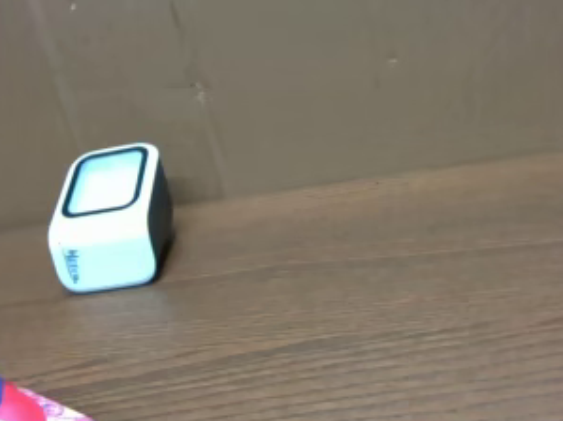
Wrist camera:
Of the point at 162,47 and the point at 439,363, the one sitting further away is the point at 162,47.
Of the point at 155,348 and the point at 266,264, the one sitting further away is the point at 266,264.
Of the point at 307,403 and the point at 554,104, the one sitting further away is the point at 554,104.
